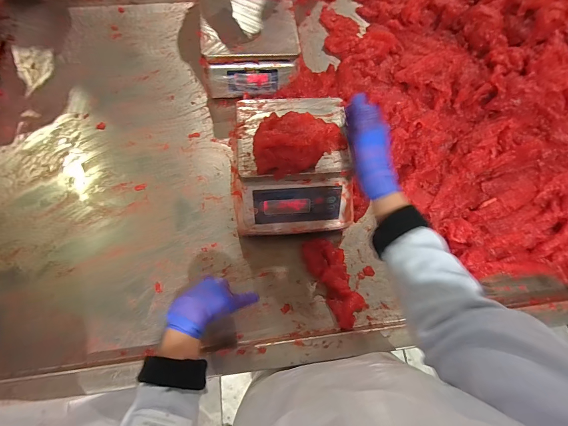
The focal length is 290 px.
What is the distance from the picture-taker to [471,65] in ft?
2.115

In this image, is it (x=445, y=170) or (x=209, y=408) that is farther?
(x=209, y=408)

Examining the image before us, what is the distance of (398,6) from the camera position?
80.4 cm

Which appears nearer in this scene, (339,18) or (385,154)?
(385,154)

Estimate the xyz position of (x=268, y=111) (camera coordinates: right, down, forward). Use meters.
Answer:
(-0.030, -0.191, 0.548)

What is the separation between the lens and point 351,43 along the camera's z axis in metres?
0.787

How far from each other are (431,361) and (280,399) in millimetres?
181

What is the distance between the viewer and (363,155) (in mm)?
427

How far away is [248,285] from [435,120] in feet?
1.742

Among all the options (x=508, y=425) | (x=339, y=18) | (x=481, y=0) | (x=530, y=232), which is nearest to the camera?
(x=508, y=425)

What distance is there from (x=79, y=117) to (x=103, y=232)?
12.33 inches

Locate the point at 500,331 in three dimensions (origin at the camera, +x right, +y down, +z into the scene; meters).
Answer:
(0.211, 0.115, 0.283)

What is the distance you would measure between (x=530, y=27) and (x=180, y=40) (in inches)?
32.00

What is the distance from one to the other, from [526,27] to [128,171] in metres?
0.912

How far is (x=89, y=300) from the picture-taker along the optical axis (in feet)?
1.796

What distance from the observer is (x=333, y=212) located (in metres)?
0.561

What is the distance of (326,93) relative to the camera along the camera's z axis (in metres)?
0.697

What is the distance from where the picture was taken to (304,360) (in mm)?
487

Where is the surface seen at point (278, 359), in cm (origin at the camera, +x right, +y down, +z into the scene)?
(-1.0, 24.4, 48.5)

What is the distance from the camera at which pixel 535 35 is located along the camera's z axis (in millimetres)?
598

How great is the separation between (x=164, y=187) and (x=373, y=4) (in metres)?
0.775

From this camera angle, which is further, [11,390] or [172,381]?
[11,390]

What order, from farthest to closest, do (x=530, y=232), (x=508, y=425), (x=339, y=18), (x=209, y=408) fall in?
(x=209, y=408)
(x=339, y=18)
(x=530, y=232)
(x=508, y=425)
